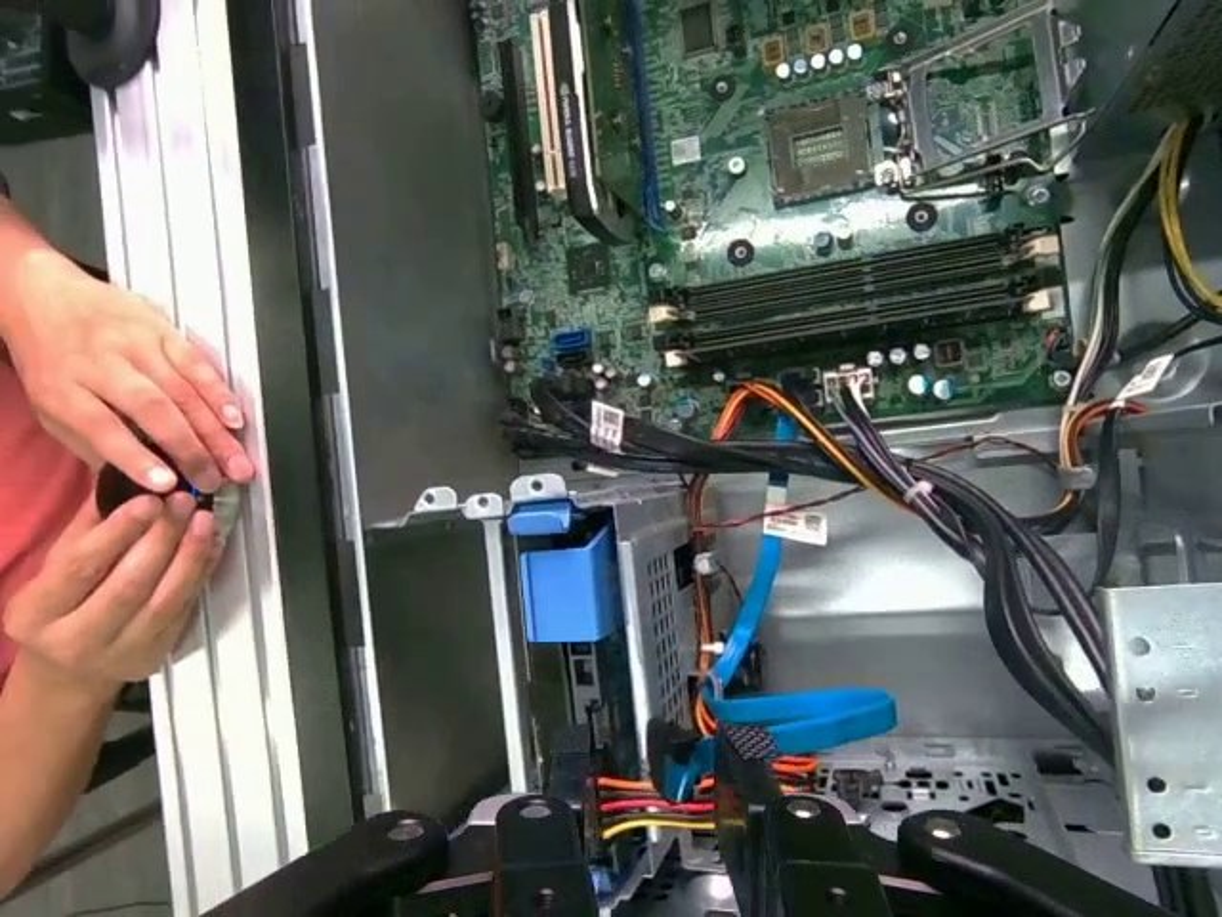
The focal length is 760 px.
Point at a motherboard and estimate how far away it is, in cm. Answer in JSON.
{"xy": [791, 191], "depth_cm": 32.8}
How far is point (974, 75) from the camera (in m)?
0.30
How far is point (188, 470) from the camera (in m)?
0.42
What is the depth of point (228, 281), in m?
0.47
